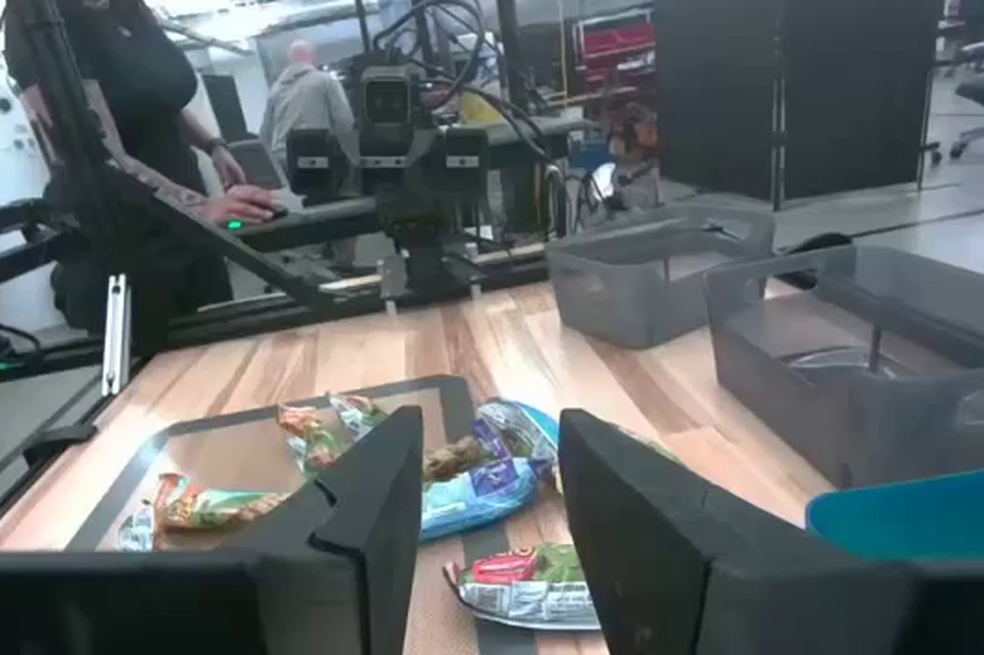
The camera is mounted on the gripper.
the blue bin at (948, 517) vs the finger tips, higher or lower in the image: Lower.
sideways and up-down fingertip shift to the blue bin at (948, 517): Right by 19.4 centimeters, down by 9.9 centimeters.
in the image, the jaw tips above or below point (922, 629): Above.
